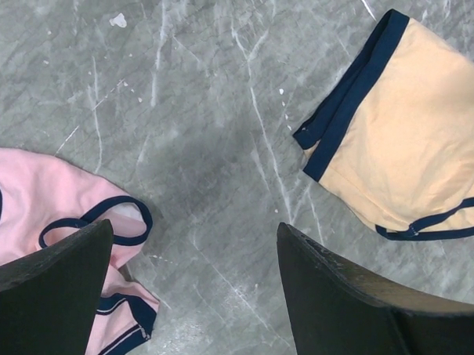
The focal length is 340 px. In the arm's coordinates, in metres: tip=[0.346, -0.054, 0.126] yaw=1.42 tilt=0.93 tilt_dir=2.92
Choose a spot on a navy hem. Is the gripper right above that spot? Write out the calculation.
Navy hem: at (324, 127)
Spot straight below the gripper: (186, 218)
Gap right in the image ≈ 0.108 m
Gap up in the image ≈ 0.073 m
Image right, in the arm's axes = (cos(yaw), sin(yaw)) = (cos(1.42), sin(1.42)) = (0.150, 0.989)
Image up, in the arm's axes = (-sin(yaw), cos(yaw)) = (-0.989, 0.150)
Move = gap right × image right + gap up × image up = 0.108 × (0.150, 0.989) + 0.073 × (-0.989, 0.150) = (-0.056, 0.118) m
Target = tip + move = (0.346, -0.054) + (-0.056, 0.118) = (0.290, 0.064) m
Distance to move = √((-0.056)² + 0.118²) = 0.131 m
Lined up (within 0.02 m)? 0.131 ≥ 0.02, so no
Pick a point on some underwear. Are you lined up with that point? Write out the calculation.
Underwear: at (419, 136)
Spot straight below the gripper: (186, 218)
Gap right in the image ≈ 0.185 m
Gap up in the image ≈ 0.067 m
Image right, in the arm's axes = (cos(yaw), sin(yaw)) = (cos(1.42), sin(1.42)) = (0.150, 0.989)
Image up, in the arm's axes = (-sin(yaw), cos(yaw)) = (-0.989, 0.150)
Move = gap right × image right + gap up × image up = 0.185 × (0.150, 0.989) + 0.067 × (-0.989, 0.150) = (-0.039, 0.193) m
Target = tip + move = (0.346, -0.054) + (-0.039, 0.193) = (0.307, 0.139) m
Distance to move = √((-0.039)² + 0.193²) = 0.197 m
Lined up (within 0.02 m)? 0.197 ≥ 0.02, so no
